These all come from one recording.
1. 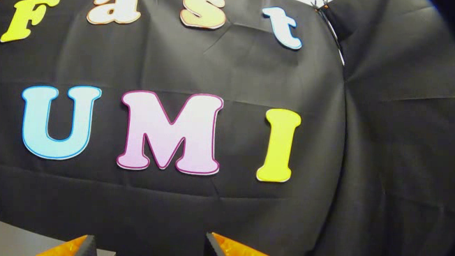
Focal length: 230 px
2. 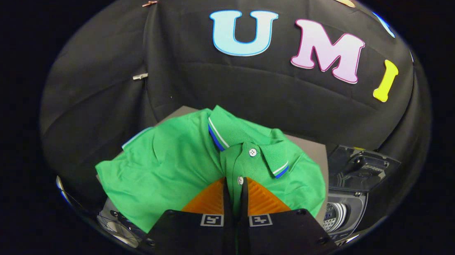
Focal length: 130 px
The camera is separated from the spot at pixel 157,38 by 0.580 m.
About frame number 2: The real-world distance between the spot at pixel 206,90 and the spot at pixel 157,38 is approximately 0.565 m.
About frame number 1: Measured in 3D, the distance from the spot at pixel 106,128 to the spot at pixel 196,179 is 0.381 m.
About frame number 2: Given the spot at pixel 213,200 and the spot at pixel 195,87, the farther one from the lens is the spot at pixel 195,87.
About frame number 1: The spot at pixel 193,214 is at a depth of 0.746 m.
